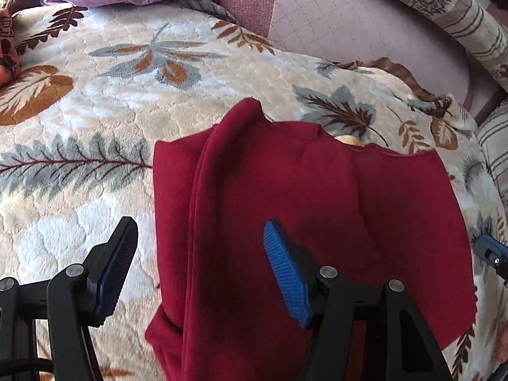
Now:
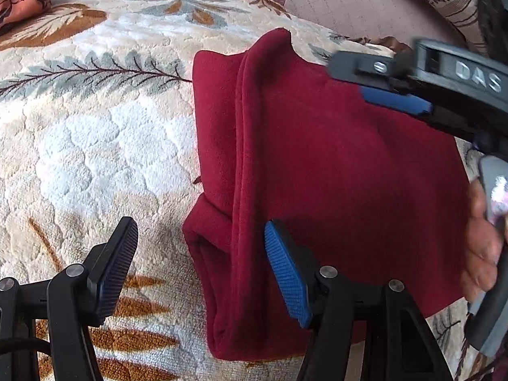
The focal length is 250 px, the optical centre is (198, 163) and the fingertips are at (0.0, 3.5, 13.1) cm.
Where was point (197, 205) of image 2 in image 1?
[157, 316]
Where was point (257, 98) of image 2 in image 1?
[215, 195]
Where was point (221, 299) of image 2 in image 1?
out of view
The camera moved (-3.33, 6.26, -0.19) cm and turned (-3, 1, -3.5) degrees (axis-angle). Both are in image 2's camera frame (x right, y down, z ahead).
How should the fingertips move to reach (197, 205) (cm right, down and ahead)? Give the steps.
Same point in image 1: (157, 316)
Lens distortion: too large to triangulate
Depth by eye ≈ 13.8 cm
Right of the camera = (x − centre x) × depth ÷ focal length = (197 − 198) × 13.8 ÷ 250 = -0.1 cm
Down from the camera = (y − centre y) × depth ÷ focal length = (205 − 163) × 13.8 ÷ 250 = 2.3 cm
Offset = (right, down, depth) − fingertips = (-0.1, 2.3, 13.8) − (0.0, 3.5, 13.1) = (-0.1, -1.2, 0.7) cm
Is that point where the fingertips would close? maybe
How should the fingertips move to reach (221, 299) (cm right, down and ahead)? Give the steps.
Same point in image 1: out of view, so can't triangulate
Depth by eye ≈ 11.5 cm
Right of the camera ≈ 1.2 cm
Down from the camera ≈ 7.0 cm
Offset = (right, down, depth) − fingertips = (1.2, 7.0, 11.5) − (0.0, 3.5, 13.1) = (1.2, 3.5, -1.6) cm
Is that point where the fingertips would close? no
